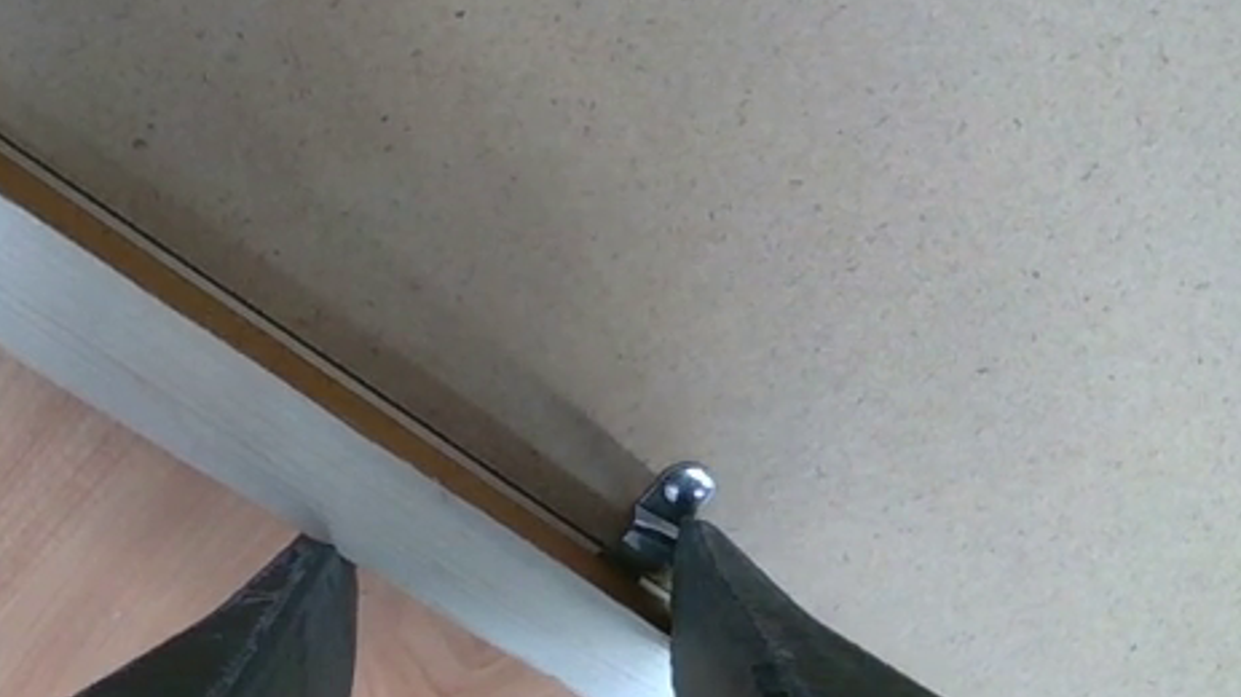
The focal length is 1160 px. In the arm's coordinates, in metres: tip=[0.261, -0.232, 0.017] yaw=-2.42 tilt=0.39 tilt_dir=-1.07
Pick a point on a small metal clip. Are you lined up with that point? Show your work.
Small metal clip: at (668, 505)
Spot straight below the gripper: (511, 543)
Gap right in the image: about 0.020 m
Gap up in the image: about 0.002 m
Image right, in the arm's axes = (cos(yaw), sin(yaw)) = (cos(-2.42), sin(-2.42)) = (-0.751, -0.661)
Image up, in the arm's axes = (-sin(yaw), cos(yaw)) = (0.661, -0.751)
Move = gap right * image right + gap up * image up = 0.020 * (-0.751, -0.661) + 0.002 * (0.661, -0.751) = (-0.014, -0.015) m
New position = tip + move = (0.261, -0.232) + (-0.014, -0.015) = (0.247, -0.247) m
Distance to move = sqrt((-0.014)^2 + (-0.015)^2) = 0.021 m
Lined up (within 0.02 m)? 0.021 >= 0.02, so no
